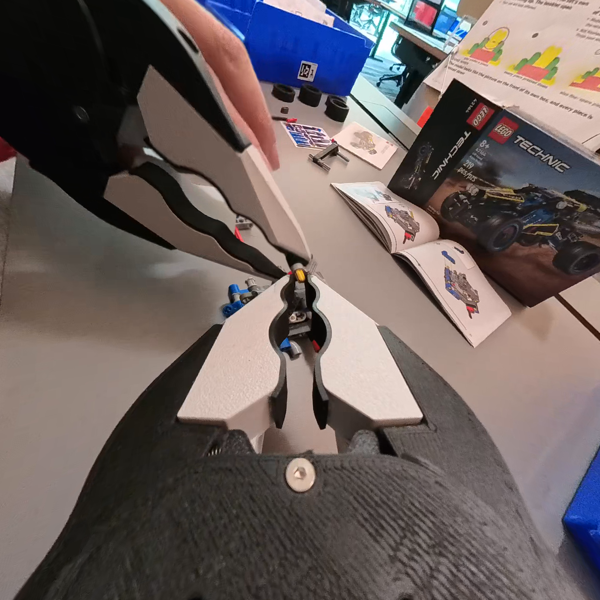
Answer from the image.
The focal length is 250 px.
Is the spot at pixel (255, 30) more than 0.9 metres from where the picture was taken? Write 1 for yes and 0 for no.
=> 0
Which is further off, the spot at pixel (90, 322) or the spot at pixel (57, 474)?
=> spot at pixel (90, 322)
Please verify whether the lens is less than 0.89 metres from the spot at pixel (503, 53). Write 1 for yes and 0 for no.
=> 1
